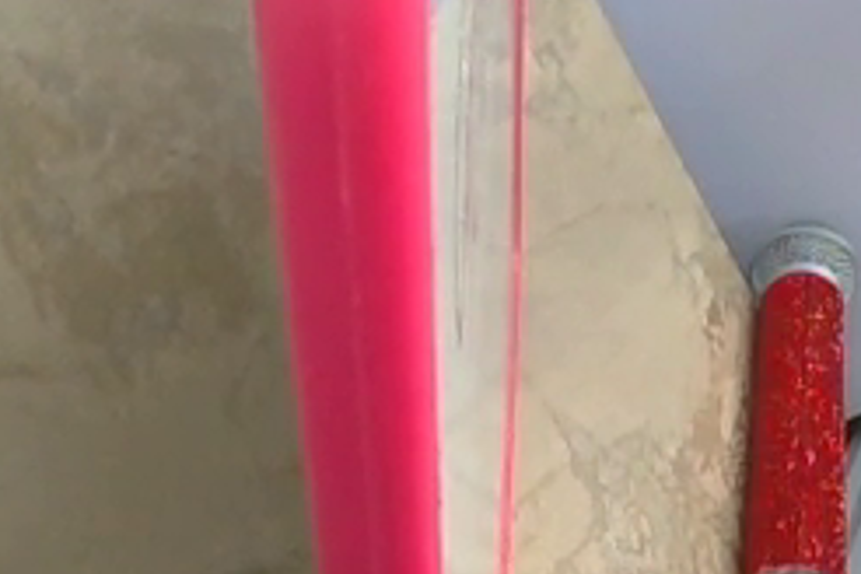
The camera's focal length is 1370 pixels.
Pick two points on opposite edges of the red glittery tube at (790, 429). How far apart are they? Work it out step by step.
Real size: about 3.8 cm
Endpoints: (749, 429), (840, 431)
Apparent size = sqrt((840 - 749)^2 + (431 - 429)^2) = 91 px
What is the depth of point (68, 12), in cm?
34.1
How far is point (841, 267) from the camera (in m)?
0.657
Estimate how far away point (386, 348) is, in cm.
7.5
